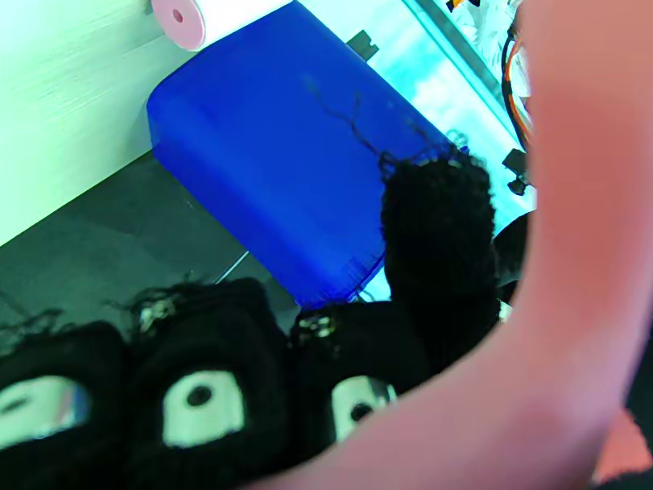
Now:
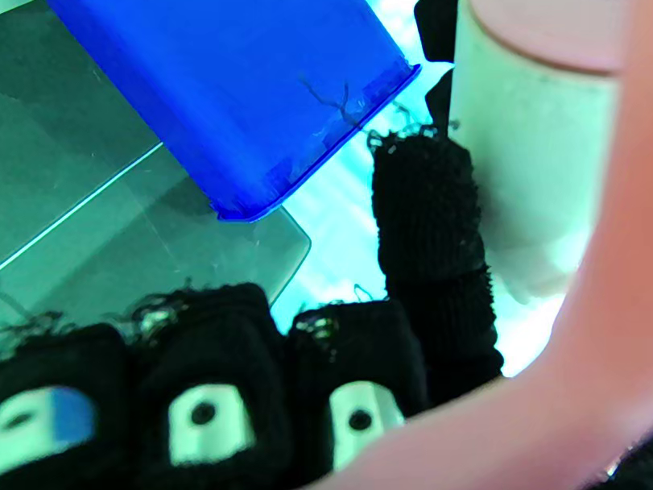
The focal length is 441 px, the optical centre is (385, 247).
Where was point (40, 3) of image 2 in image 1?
[148, 155]
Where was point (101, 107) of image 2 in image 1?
[195, 230]
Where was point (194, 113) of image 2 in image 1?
[279, 221]
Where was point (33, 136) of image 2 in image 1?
[144, 263]
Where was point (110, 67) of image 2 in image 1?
[204, 195]
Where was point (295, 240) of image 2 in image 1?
hidden
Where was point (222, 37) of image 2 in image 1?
[296, 155]
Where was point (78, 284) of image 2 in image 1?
hidden
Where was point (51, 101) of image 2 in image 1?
[156, 232]
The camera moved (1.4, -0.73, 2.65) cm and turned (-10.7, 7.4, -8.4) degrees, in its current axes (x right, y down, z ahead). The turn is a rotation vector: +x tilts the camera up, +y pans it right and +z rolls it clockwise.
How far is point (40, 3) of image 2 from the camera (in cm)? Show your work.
Match in image 1: (148, 155)
Lens distortion: small
Without the rotation = (148, 155) rotated by (10.7, -7.4, 8.4) degrees = (74, 8)
Disparity in x = 74 − 40 = 34 px
Pixels from centre = 74 − 385 = -311 px
Depth = (focal length × move right − pixels from centre × move ahead) ÷ disparity = (441 × 1.4 − (-311) × 2.65) ÷ 34 = (617.4 − (-824.15)) ÷ 34 = 1441.55 ÷ 34 = 42.4 cm
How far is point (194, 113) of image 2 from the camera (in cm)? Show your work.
Match in image 1: (279, 221)
Lens distortion: small
Without the rotation = (279, 221) rotated by (10.7, -7.4, 8.4) degrees = (224, 113)
Disparity in x = 224 − 194 = 30 px
Pixels from centre = 224 − 385 = -161 px
Depth = (focal length × move right − pixels from centre × move ahead) ÷ disparity = (441 × 1.4 − (-161) × 2.65) ÷ 30 = (617.4 − (-426.65)) ÷ 30 = 1044.05 ÷ 30 = 34.8 cm
